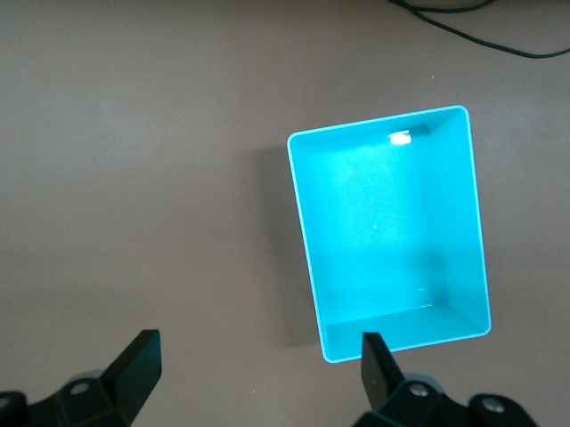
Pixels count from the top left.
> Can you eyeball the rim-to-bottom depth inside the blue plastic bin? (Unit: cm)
about 10.4 centimeters
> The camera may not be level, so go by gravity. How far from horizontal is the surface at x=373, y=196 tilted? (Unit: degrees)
about 0 deg
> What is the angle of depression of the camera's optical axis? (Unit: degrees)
about 84 deg
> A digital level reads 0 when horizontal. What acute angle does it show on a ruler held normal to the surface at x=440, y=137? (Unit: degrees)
about 3 deg
